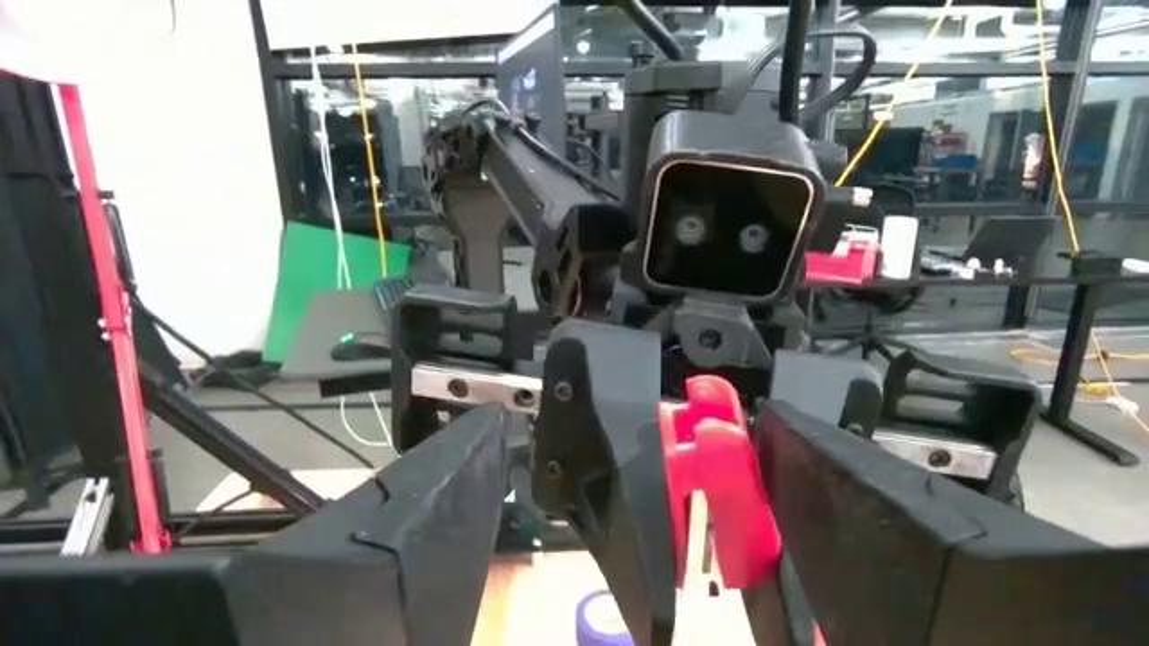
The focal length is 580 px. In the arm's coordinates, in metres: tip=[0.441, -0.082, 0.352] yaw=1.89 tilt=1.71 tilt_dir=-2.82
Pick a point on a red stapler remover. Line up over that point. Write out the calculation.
Red stapler remover: pixel (713, 483)
Going straight down, the gripper lands at: (638, 505)
Error right in the picture ≈ 0.013 m
Error up in the picture ≈ -0.009 m (measured in the arm's xy plane; from this camera angle, the point appears above the landing spot)
Picture right, in the arm's axes = (cos(yaw), sin(yaw)) = (cos(1.89), sin(1.89)) = (-0.314, 0.949)
Picture up, in the arm's axes = (-sin(yaw), cos(yaw)) = (-0.949, -0.314)
Move = error right * picture right + error up * picture up = 0.013 * (-0.314, 0.949) + (-0.009) * (-0.949, -0.314) = (0.004, 0.015) m
Target = tip + move = (0.441, -0.082) + (0.004, 0.015) = (0.445, -0.067) m
Distance to move = sqrt(0.004^2 + 0.015^2) = 0.016 m
Lined up to begin with (within 0.02 m)? 0.016 < 0.02, so yes
